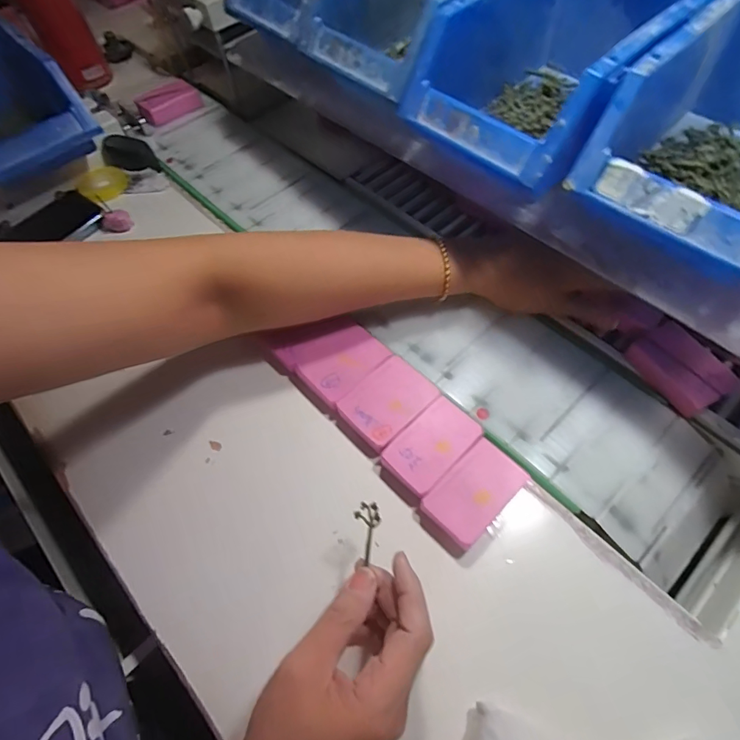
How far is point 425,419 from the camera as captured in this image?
32.8 cm

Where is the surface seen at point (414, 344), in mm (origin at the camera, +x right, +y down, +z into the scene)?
(40, -20, 376)

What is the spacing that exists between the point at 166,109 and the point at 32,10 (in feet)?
0.804

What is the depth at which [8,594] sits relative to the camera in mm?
227

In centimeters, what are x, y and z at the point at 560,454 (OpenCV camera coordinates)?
(14.2, 6.4, 31.4)

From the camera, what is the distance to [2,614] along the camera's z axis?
21.9cm

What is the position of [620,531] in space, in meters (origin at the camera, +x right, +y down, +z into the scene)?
(0.174, 0.113, 0.287)

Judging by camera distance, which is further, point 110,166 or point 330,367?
point 110,166

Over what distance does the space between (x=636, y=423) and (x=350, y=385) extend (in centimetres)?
22.4

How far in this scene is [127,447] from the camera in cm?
35.7

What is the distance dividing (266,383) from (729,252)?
12.88 inches

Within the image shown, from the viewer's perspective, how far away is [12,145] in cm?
44.5

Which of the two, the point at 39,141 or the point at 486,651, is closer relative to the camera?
the point at 486,651

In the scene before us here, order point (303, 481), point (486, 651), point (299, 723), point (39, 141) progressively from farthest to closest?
point (39, 141), point (303, 481), point (486, 651), point (299, 723)

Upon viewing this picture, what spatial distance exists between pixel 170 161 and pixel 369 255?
0.347m

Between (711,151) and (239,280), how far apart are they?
32.6cm

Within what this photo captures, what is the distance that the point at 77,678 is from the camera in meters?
0.235

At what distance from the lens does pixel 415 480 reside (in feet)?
0.998

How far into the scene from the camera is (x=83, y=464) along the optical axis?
35.2 cm

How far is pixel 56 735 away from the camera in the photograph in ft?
0.691

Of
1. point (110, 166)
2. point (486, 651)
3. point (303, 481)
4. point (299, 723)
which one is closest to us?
point (299, 723)

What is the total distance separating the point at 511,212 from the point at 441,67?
107 millimetres

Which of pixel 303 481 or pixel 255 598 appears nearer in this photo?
pixel 255 598
